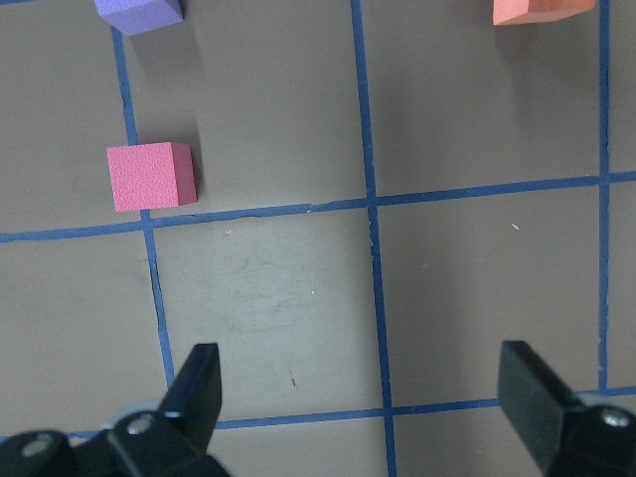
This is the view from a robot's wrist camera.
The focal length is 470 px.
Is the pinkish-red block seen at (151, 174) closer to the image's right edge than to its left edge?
no
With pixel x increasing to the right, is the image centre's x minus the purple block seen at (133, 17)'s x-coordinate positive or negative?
positive
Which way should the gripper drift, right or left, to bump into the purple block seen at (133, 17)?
left
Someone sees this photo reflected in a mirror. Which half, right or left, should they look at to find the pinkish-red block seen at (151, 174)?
right
